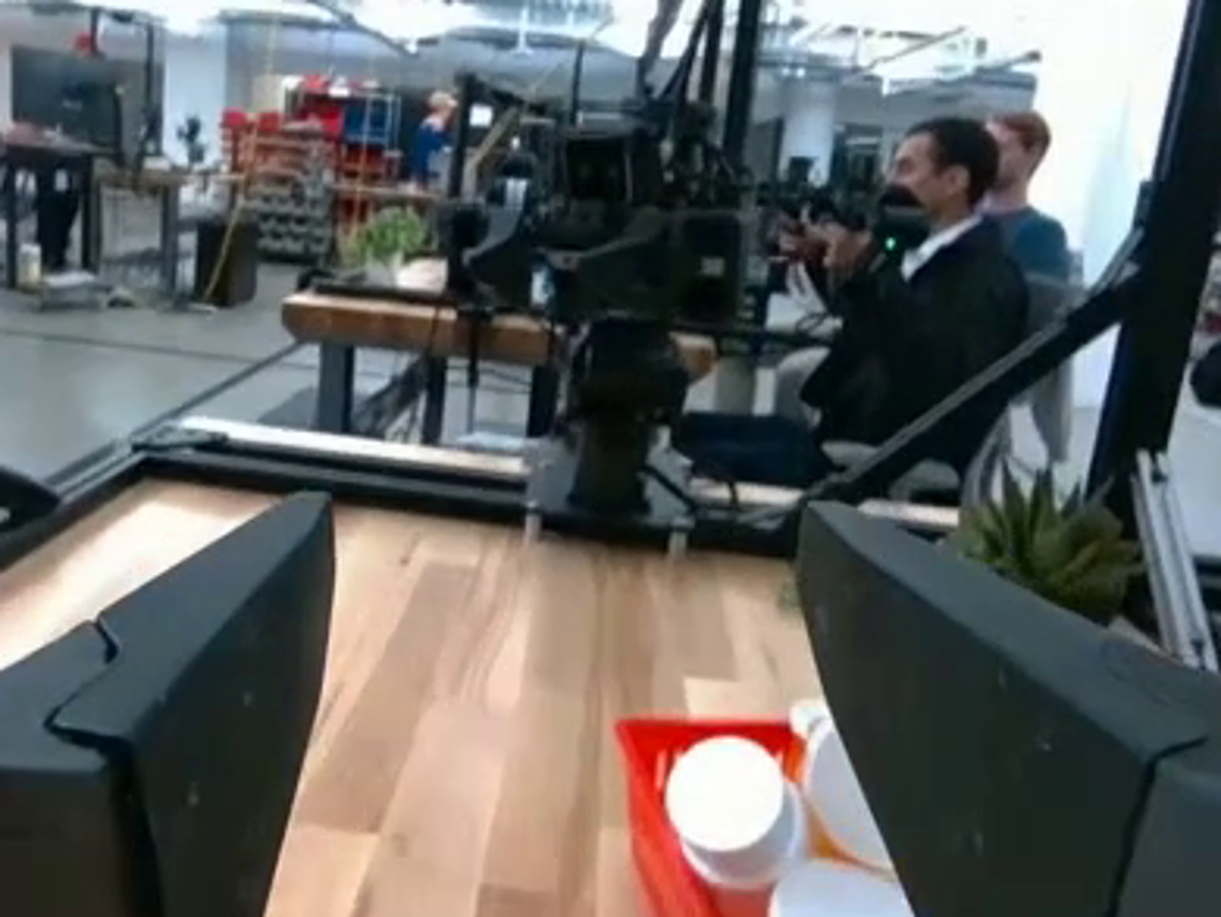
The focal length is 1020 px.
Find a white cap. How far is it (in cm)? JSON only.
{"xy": [727, 796], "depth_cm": 30.3}
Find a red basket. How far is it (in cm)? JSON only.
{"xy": [652, 740], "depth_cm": 39.9}
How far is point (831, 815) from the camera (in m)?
0.317
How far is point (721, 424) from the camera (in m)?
2.185
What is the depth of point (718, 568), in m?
0.722
